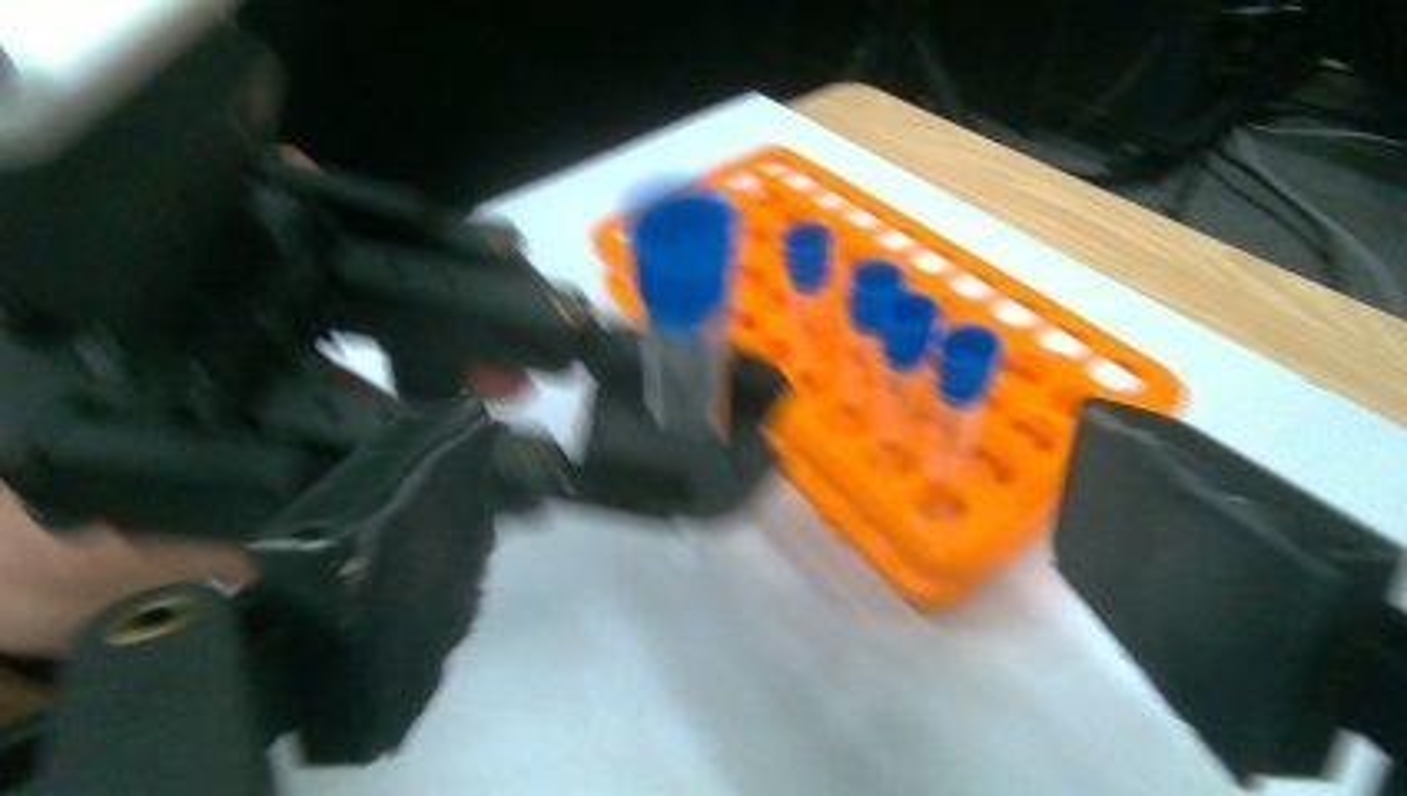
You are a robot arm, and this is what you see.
Width of the blue cap located at (970, 356) please. (Unit: millimeters)
13 millimetres.
Depth reading at the blue cap located at (970, 356)?
A. 61 millimetres
B. 106 millimetres
C. 183 millimetres
D. 35 millimetres
C
The blue cap located at (970, 356) — real length? (Unit: millimeters)
20 millimetres.
From the camera's point of view, is the blue-capped tube located at (675, 359) or the orange rack farther away?
A. the blue-capped tube
B. the orange rack
B
